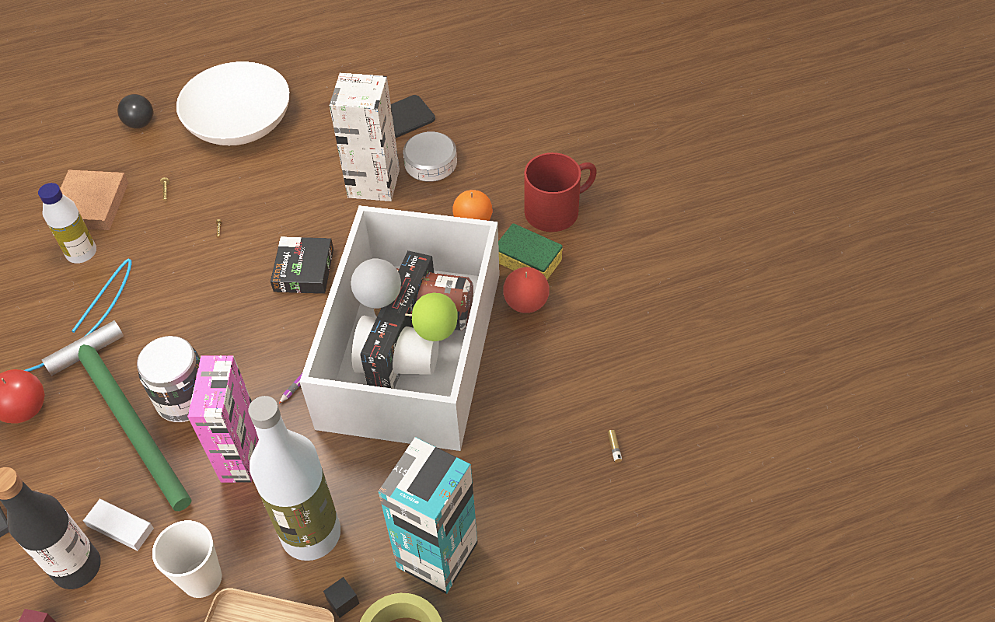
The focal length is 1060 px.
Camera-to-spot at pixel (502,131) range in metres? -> 1.75 meters
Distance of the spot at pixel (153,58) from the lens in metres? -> 1.88 meters
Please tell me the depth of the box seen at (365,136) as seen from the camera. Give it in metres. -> 1.55 meters
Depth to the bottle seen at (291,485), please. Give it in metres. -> 1.16 meters
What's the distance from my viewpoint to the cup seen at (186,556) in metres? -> 1.29 meters
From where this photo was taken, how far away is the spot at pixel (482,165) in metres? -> 1.70 meters
